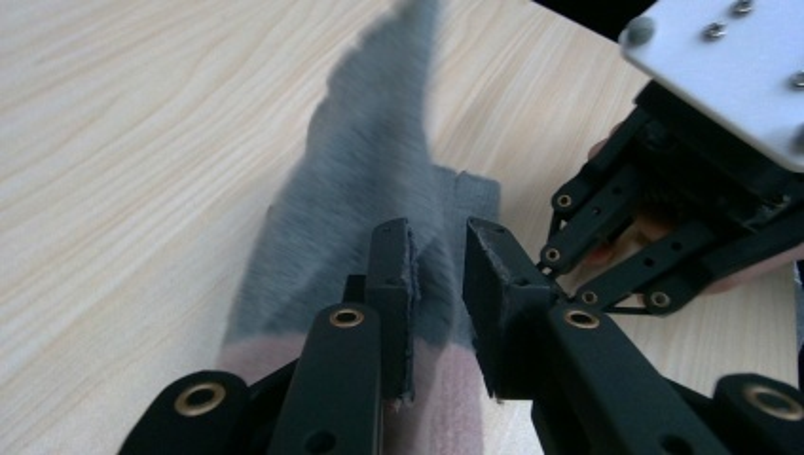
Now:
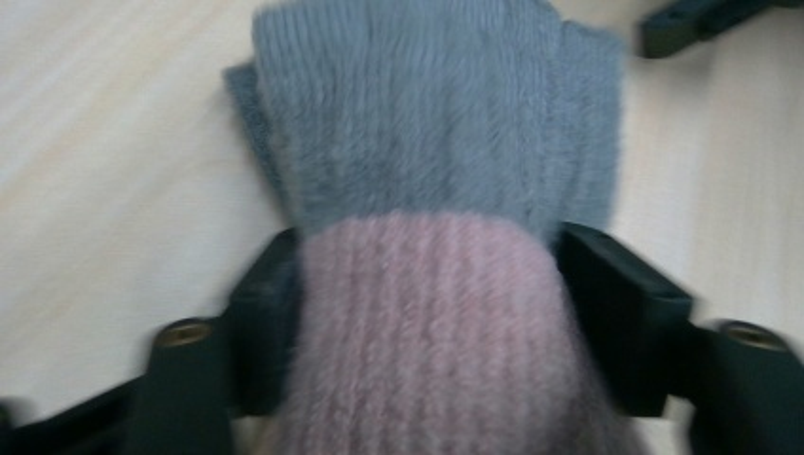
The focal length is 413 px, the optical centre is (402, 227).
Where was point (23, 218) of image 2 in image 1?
[153, 283]
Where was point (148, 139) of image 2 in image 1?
[231, 241]
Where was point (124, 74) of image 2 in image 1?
[223, 200]
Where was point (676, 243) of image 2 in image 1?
hidden
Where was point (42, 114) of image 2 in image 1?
[173, 221]
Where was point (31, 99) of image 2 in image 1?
[169, 212]
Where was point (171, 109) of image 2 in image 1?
[247, 223]
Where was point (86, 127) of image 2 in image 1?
[196, 231]
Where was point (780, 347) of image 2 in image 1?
on the gripper
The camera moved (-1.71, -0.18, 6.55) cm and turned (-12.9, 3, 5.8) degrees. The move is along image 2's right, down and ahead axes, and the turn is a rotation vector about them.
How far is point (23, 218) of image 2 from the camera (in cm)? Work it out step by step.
In image 1: (153, 283)
Lens distortion: small
Without the rotation = (153, 283) rotated by (12.9, -3, -5.8) degrees = (128, 217)
Parallax in x = 128 - 23 = 105 px
Pixels from centre = 128 - 402 = -274 px
Depth = (focal length * move right - pixels from centre * move ahead) / parallax = (413 * (-1.71) - (-274) * 6.55) / 105 = (-706.23 - (-1794.7)) / 105 = 1088.47 / 105 = 10.4 cm
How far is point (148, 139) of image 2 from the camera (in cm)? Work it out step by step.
In image 1: (231, 241)
Lens distortion: small
Without the rotation = (231, 241) rotated by (12.9, -3, -5.8) degrees = (200, 166)
Parallax in x = 200 - 148 = 52 px
Pixels from centre = 200 - 402 = -202 px
Depth = (focal length * move right - pixels from centre * move ahead) / parallax = (413 * (-1.71) - (-202) * 6.55) / 52 = (-706.23 - (-1323.1)) / 52 = 616.87 / 52 = 11.9 cm
